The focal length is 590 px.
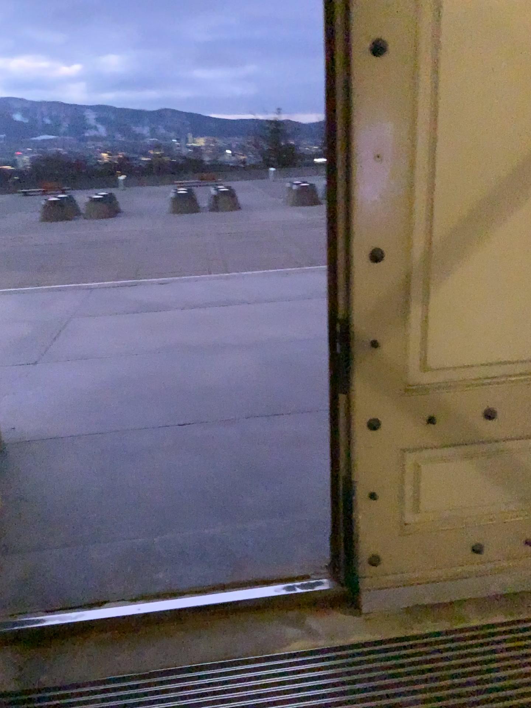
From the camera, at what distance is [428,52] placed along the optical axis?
1.50 metres

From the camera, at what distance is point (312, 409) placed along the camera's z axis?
11.5 ft

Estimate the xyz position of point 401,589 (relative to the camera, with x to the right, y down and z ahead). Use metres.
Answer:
(0.47, 0.83, 2.00)

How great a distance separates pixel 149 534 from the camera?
95.1 inches

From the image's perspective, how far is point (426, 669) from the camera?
5.88 ft

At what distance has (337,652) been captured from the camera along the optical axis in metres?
1.86

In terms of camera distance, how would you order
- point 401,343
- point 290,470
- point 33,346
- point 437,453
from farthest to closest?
point 33,346
point 290,470
point 437,453
point 401,343

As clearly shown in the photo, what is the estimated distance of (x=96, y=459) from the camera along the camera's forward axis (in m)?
3.07

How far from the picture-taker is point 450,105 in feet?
5.09

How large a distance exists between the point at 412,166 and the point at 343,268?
0.33 m

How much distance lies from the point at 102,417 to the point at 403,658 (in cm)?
231

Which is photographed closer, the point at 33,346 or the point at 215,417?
the point at 215,417

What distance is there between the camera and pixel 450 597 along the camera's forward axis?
2027 mm

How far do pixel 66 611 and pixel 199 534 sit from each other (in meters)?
0.59

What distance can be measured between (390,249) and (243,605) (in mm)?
1300

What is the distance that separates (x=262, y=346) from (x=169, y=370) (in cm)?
80

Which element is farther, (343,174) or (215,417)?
(215,417)

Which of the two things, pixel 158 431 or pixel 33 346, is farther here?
pixel 33 346

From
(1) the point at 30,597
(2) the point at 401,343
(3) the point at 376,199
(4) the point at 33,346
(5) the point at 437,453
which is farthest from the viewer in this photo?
(4) the point at 33,346

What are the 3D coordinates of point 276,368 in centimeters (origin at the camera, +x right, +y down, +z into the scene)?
(9, 15, 418)

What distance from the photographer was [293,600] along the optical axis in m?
2.05

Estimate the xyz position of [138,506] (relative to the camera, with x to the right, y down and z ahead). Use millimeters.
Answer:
(-564, 716, 2625)

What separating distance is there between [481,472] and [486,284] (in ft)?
2.10
